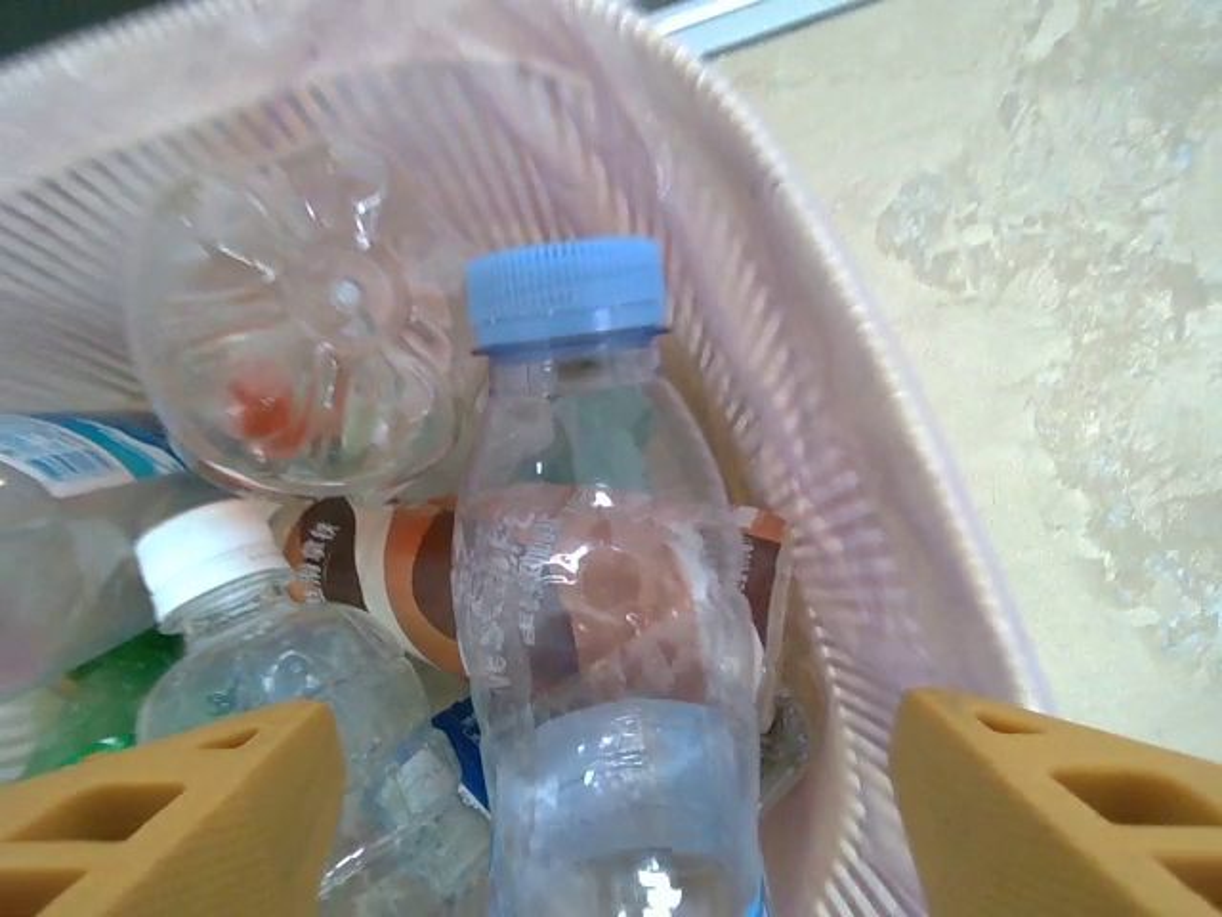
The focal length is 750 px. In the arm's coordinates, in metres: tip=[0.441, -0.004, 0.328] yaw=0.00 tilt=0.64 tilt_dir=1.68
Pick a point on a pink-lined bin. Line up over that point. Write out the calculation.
Pink-lined bin: pixel (839, 383)
Spot straight below the gripper: (656, 623)
Error right in the picture ≈ 0.036 m
Error up in the picture ≈ 0.050 m
Picture right, in the arm's axes = (cos(yaw), sin(yaw)) = (cos(0.00), sin(0.00)) = (1.000, 0.000)
Picture up, in the arm's axes = (-sin(yaw), cos(yaw)) = (0.000, 1.000)
Move = error right * picture right + error up * picture up = 0.036 * (1.000, 0.000) + 0.050 * (0.000, 1.000) = (0.036, 0.050) m
Goal = tip + move = (0.441, -0.004) + (0.036, 0.050) = (0.477, 0.046) m
Distance to move = sqrt(0.036^2 + 0.050^2) = 0.062 m
Lined up to begin with (within 0.02 m)? 0.062 >= 0.02, so no
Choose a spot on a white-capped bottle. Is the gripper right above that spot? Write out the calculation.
White-capped bottle: pixel (239, 612)
Spot straight below the gripper: (656, 623)
Error right in the picture ≈ -0.091 m
Error up in the picture ≈ 0.011 m
Picture right, in the arm's axes = (cos(yaw), sin(yaw)) = (cos(0.00), sin(0.00)) = (1.000, 0.000)
Picture up, in the arm's axes = (-sin(yaw), cos(yaw)) = (0.000, 1.000)
Move = error right * picture right + error up * picture up = -0.091 * (1.000, 0.000) + 0.011 * (0.000, 1.000) = (-0.091, 0.011) m
Goal = tip + move = (0.441, -0.004) + (-0.091, 0.011) = (0.350, 0.007) m
Distance to move = sqrt((-0.091)^2 + 0.011^2) = 0.092 m
Lined up (within 0.02 m)? 0.092 >= 0.02, so no
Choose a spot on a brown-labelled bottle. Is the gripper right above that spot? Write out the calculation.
Brown-labelled bottle: pixel (394, 574)
Spot straight below the gripper: (656, 623)
Error right in the picture ≈ -0.064 m
Error up in the picture ≈ 0.020 m
Picture right, in the arm's axes = (cos(yaw), sin(yaw)) = (cos(0.00), sin(0.00)) = (1.000, 0.000)
Picture up, in the arm's axes = (-sin(yaw), cos(yaw)) = (0.000, 1.000)
Move = error right * picture right + error up * picture up = -0.064 * (1.000, 0.000) + 0.020 * (0.000, 1.000) = (-0.064, 0.020) m
Goal = tip + move = (0.441, -0.004) + (-0.064, 0.020) = (0.377, 0.016) m
Distance to move = sqrt((-0.064)^2 + 0.020^2) = 0.067 m
Lined up (within 0.02 m)? 0.067 >= 0.02, so no
